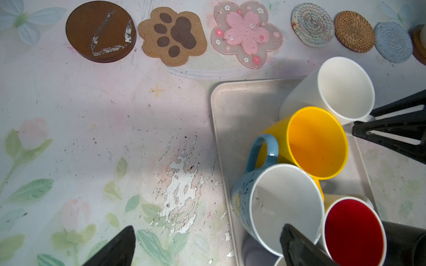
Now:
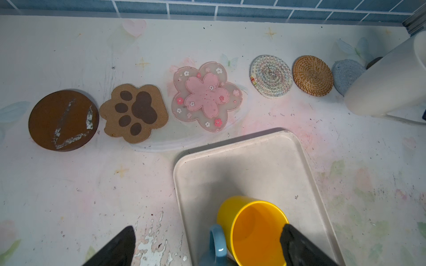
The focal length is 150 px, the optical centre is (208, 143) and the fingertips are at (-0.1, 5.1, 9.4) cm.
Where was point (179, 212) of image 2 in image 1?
[213, 138]
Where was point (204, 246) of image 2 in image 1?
[237, 174]
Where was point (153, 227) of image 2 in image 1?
[186, 149]
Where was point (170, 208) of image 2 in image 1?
[204, 134]
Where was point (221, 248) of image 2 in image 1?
[274, 151]
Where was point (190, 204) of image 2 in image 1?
[225, 133]
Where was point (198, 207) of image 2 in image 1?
[232, 137]
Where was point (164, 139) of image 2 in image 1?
[201, 67]
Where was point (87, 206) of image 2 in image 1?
[120, 118]
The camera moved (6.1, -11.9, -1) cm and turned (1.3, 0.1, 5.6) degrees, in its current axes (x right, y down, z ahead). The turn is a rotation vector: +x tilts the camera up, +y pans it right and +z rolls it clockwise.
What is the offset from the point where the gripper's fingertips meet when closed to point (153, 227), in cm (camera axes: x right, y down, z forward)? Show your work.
Same point in image 1: (186, 149)
Lens distortion: small, but non-square pixels can throw off triangulation
Estimated depth ≈ 26.1 cm
Right of the camera ≈ -9.4 cm
Down from the camera ≈ 13.6 cm
Offset = (right, down, depth) - fingertips = (-9.4, 13.6, 26.1) - (-0.1, 5.1, 9.4) = (-9.3, 8.5, 16.7) cm
Would the fingertips close on that exact spot? no
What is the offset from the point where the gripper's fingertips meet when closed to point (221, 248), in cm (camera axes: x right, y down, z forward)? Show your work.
Same point in image 1: (274, 151)
Lens distortion: small
With the camera's turn undone = (274, 151) rotated by (-1.3, -0.1, -5.6) degrees = (274, 148)
Parallax in y = 148 - 248 = -100 px
Pixels from centre = 148 - 143 = 5 px
Depth = (focal length · move down - pixels from centre · move ahead) / parallax = (150 · (-11.9) - 5 · (-1)) / (-100) = (-1785 - (-5)) / (-100) = -1780 / (-100) = 17.8 cm
Right of the camera ≈ 1.7 cm
Down from the camera ≈ 11.6 cm
Offset = (right, down, depth) - fingertips = (1.7, 11.6, 17.8) - (-0.1, 5.1, 9.4) = (1.8, 6.5, 8.4) cm
Would the fingertips close on that exact spot? no
